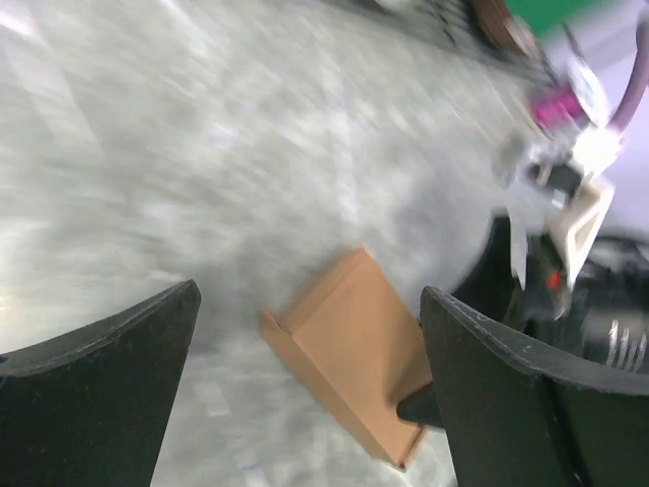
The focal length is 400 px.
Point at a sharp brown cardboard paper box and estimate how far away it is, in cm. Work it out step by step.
Position in the image: (350, 340)
Edge pixels: (310, 286), (419, 443)
Size in the image = sqrt((419 - 310)**2 + (443 - 286)**2) = 191 px
Actual size ~ 13.4 cm
Depth = focal length * actual size / size in the image = 400 * 13.4 / 191 = 28.1 cm
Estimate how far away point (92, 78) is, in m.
0.228
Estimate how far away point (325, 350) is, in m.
0.245
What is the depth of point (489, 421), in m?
0.086
